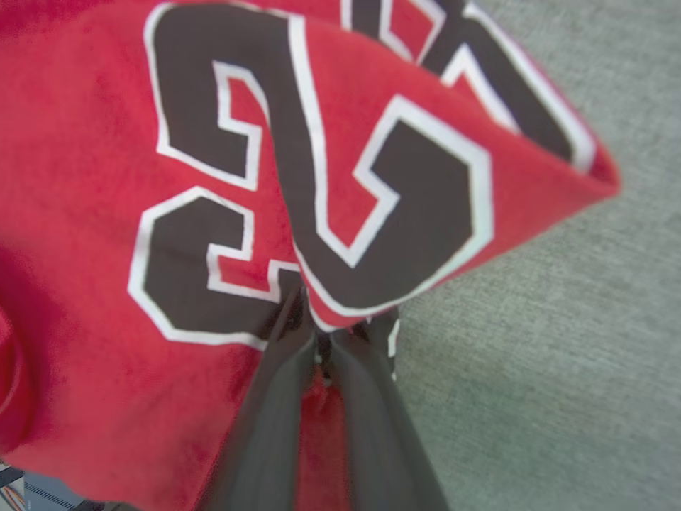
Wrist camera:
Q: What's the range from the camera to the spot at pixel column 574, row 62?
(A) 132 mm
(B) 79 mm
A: (B)
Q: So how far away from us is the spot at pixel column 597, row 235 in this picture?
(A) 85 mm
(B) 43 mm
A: (A)
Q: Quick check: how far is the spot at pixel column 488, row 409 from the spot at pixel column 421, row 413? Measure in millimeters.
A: 18 mm
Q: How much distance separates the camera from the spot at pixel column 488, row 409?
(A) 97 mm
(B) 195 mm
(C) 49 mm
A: (A)
